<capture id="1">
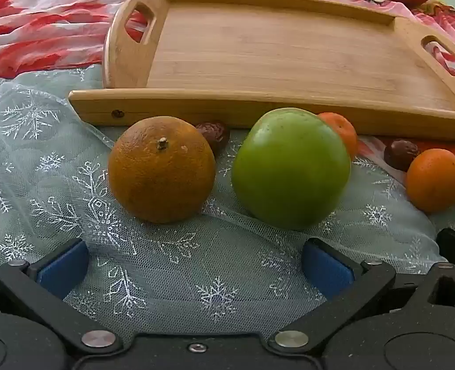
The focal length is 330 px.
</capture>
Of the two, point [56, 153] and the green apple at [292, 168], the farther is point [56, 153].
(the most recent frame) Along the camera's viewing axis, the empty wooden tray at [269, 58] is 27.2 cm out.
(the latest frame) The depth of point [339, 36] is 32.7 cm.
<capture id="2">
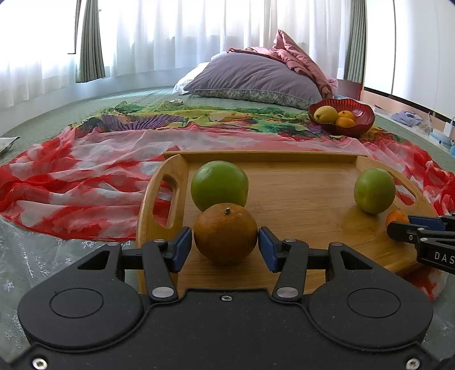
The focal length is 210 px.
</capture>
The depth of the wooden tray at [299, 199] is 25.6 cm.
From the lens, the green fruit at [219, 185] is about 19.7 cm away.
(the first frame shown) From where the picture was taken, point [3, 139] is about 18.4 cm away.
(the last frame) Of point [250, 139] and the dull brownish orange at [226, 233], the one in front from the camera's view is the dull brownish orange at [226, 233].
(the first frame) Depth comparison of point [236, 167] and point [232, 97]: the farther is point [232, 97].
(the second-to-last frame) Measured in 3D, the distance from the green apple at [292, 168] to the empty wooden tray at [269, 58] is 17.2 cm.
